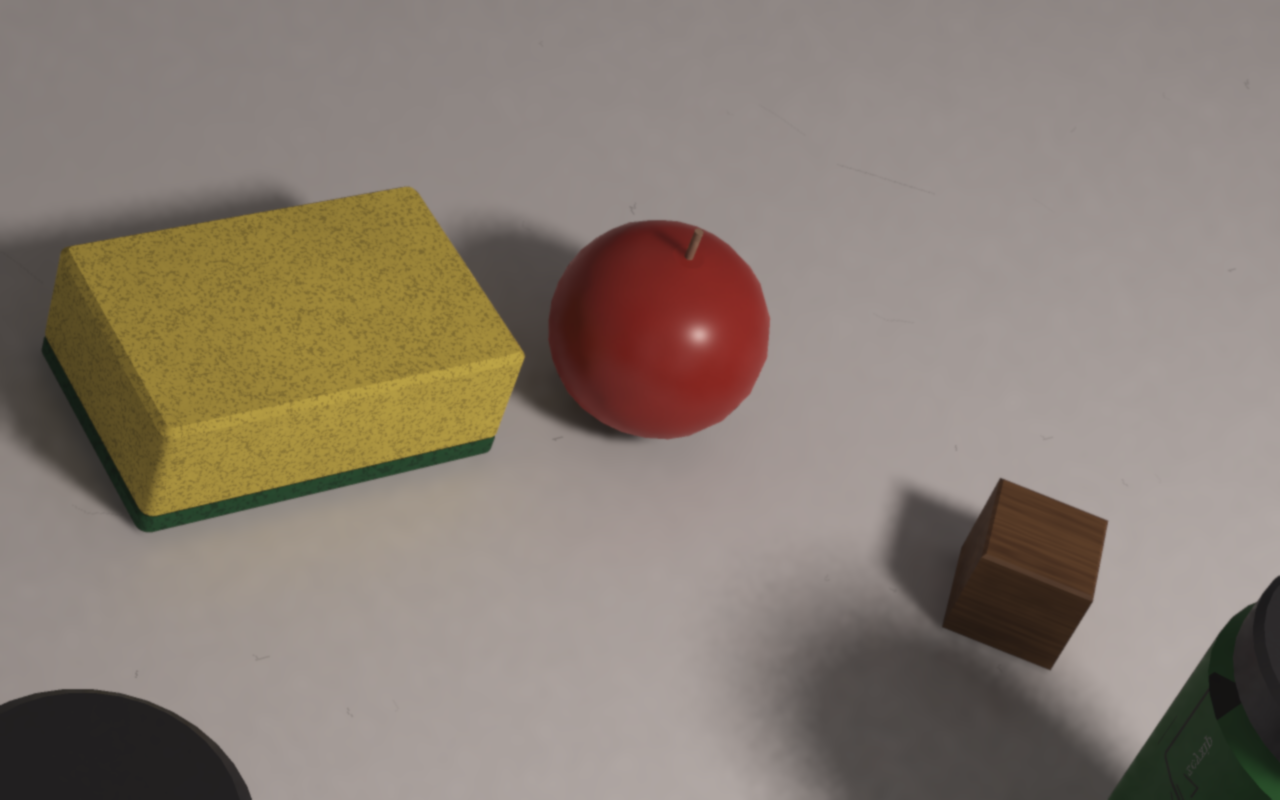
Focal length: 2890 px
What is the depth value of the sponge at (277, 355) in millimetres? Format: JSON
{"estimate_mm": 774}
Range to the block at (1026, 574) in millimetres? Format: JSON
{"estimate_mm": 810}
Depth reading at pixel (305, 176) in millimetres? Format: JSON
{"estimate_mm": 887}
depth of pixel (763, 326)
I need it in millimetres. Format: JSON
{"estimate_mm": 829}
